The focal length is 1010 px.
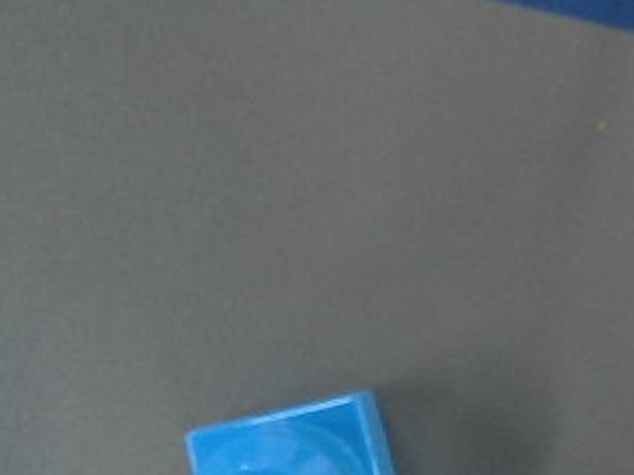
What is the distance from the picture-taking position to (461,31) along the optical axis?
0.19 meters

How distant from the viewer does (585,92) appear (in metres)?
0.18

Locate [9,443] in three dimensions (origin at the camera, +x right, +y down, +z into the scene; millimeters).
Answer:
(-61, 41, 197)

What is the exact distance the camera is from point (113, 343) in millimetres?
196

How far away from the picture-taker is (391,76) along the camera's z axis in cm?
19.2

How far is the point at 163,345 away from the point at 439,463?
57mm

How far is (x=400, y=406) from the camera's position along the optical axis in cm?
18.6

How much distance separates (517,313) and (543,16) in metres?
0.06

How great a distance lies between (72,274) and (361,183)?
0.195 feet

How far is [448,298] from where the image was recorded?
18.6 centimetres

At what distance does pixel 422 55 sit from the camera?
19.1 cm

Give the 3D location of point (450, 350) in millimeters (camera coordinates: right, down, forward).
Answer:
(25, 21, 185)

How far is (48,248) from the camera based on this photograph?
19.9 centimetres

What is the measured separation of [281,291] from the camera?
0.627 ft

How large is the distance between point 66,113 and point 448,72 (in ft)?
0.25

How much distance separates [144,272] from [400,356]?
5.2 cm

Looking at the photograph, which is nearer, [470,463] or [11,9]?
[470,463]

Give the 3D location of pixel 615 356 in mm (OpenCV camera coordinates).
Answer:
(53, 21, 181)

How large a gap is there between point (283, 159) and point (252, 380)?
4.3 centimetres
